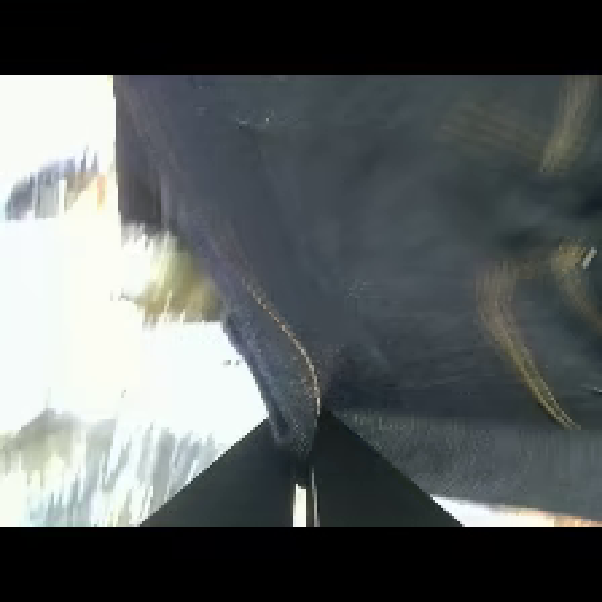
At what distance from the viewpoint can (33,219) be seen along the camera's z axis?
0.255 meters

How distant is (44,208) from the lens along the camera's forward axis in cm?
25.5

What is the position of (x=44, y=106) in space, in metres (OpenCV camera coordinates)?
(-0.092, -0.080, 0.252)

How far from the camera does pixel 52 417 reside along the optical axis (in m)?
0.261

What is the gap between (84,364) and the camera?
264 millimetres

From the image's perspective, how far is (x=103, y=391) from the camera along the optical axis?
267 mm

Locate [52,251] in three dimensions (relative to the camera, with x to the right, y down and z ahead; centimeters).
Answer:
(-9.1, -2.4, 25.7)

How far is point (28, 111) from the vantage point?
9.94 inches

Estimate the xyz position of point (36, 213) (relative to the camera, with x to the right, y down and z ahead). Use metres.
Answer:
(-0.096, -0.039, 0.255)

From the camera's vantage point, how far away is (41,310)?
257mm

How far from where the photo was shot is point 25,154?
0.831 ft

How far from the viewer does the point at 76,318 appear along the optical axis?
26.1 cm
